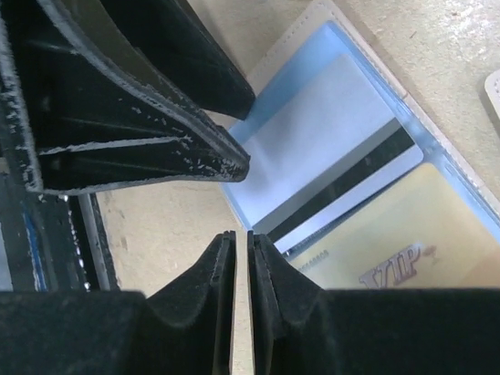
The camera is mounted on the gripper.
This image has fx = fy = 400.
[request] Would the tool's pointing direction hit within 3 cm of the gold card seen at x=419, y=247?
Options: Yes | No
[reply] No
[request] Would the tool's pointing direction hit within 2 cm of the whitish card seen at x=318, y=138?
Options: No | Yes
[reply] No
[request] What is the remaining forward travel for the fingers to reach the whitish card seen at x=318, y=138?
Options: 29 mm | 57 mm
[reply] 57 mm
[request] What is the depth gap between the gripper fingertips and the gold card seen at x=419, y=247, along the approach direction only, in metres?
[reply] 0.009 m.
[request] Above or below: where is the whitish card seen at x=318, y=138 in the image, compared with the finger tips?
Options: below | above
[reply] above
